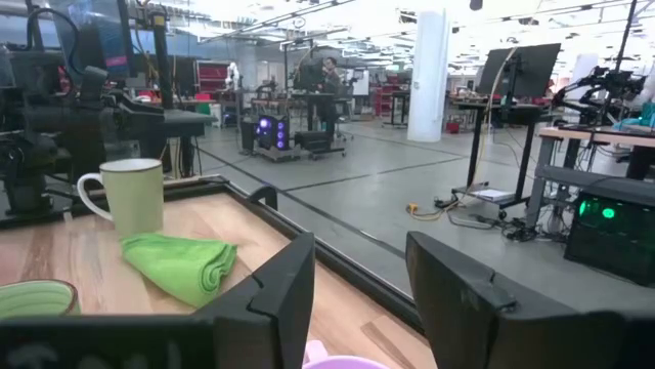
If this photo were rotated 90 degrees clockwise, would the green cloth at 185,264 end up nearer the top or bottom?
1. top 2. bottom
Answer: 1. top
Which side edge of the frame is the green mug at 42,296 farthest from: left or right?
1. left 2. right
Answer: 2. right
With pixel columns counted from the left edge, is the green mug at 42,296's column minus the centre column negative or positive?
1. positive 2. negative
Answer: 2. negative
